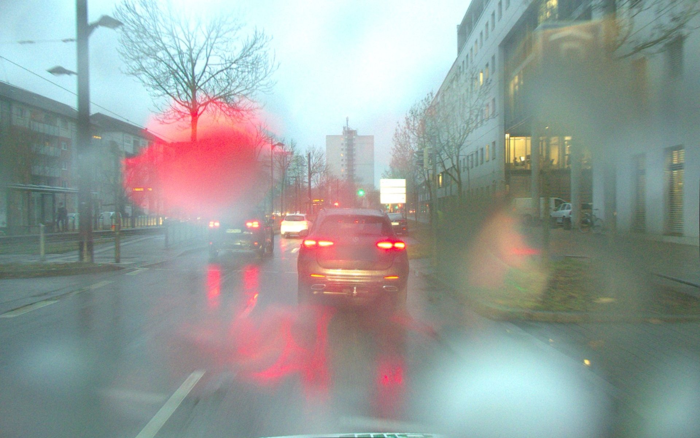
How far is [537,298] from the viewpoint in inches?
381

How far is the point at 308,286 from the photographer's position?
8857 millimetres

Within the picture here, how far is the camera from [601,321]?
27.0ft

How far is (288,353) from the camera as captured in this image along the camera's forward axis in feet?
28.5

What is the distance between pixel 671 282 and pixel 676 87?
39.3 ft

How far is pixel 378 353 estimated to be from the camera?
8817 mm

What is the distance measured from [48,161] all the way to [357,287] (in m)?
82.4

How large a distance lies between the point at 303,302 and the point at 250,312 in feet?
3.41

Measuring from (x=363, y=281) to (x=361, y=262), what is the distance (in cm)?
27

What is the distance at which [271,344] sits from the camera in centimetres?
882

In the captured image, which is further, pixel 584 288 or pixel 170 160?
pixel 170 160

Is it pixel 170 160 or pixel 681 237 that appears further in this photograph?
pixel 170 160

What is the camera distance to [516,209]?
144 feet

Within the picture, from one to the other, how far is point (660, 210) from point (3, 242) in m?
27.5

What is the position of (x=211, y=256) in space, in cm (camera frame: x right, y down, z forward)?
(-469, 128, 1912)

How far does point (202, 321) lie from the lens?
846 cm

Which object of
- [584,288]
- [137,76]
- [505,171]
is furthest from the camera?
[505,171]

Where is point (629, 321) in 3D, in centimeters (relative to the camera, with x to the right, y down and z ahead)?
(382, 140, 820)

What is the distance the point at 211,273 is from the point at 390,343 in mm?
11071

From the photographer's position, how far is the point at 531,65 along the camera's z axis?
9374 mm

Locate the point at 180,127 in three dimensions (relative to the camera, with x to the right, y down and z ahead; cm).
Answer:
(-733, -347, 2458)

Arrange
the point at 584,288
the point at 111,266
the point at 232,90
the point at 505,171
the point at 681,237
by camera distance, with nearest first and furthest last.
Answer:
1. the point at 584,288
2. the point at 111,266
3. the point at 681,237
4. the point at 232,90
5. the point at 505,171

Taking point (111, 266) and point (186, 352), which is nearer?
point (186, 352)
